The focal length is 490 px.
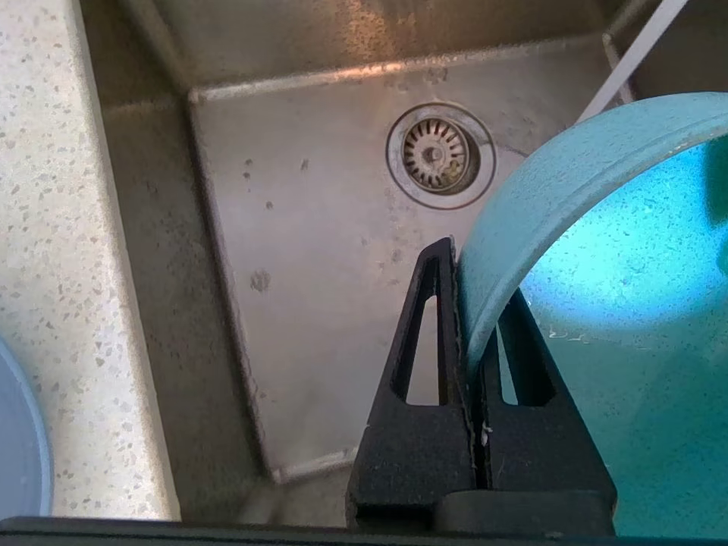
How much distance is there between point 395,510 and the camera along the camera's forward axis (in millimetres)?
68

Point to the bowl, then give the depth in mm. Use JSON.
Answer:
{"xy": [680, 394], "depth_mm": 142}

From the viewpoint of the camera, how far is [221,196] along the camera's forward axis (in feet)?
1.494

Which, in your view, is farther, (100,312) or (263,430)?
(263,430)

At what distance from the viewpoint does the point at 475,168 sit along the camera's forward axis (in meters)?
0.490

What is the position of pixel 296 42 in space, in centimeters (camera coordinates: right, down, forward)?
(-5.2, -18.5, 40.3)

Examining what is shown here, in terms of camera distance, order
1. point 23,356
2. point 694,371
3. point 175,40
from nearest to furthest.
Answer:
1. point 694,371
2. point 23,356
3. point 175,40

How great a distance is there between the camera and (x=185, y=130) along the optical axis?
0.433m

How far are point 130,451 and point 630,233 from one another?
21.9 cm

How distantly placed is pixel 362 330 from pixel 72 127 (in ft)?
0.911

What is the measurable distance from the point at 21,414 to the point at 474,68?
446 millimetres

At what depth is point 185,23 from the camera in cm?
35.8

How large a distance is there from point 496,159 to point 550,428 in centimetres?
45.0

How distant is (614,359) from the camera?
148 millimetres

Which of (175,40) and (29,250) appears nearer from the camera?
(29,250)

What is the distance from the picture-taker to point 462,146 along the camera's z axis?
0.486 m

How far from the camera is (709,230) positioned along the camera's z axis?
0.444ft

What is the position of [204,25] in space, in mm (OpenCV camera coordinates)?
(-112, -176, 363)
